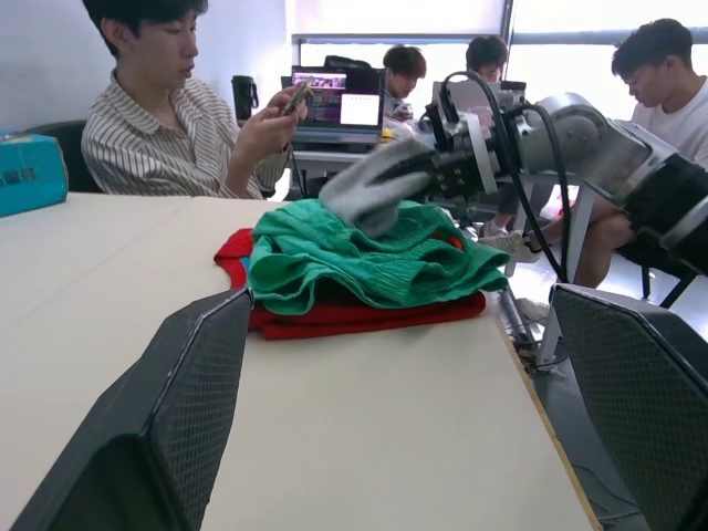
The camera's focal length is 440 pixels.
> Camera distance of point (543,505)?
Its depth is about 8.4 in.
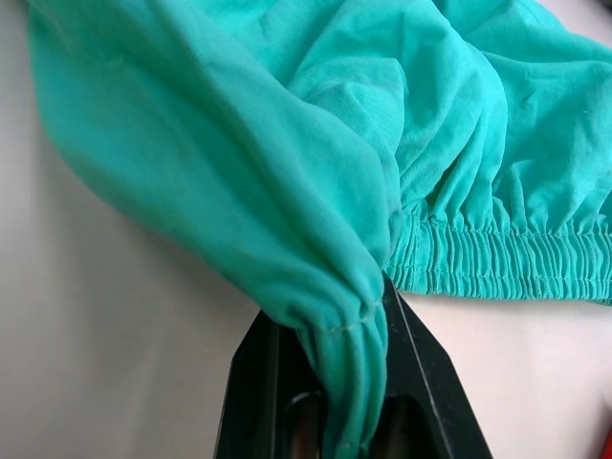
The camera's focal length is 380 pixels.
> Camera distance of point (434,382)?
Its depth is about 2.3 in.
